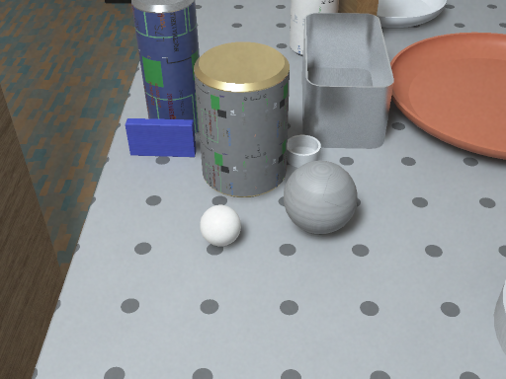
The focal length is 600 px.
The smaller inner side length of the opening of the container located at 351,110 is 74 mm.
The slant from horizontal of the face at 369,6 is 90°.
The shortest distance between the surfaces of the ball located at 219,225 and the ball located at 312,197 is 35 mm.
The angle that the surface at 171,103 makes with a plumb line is 0°.
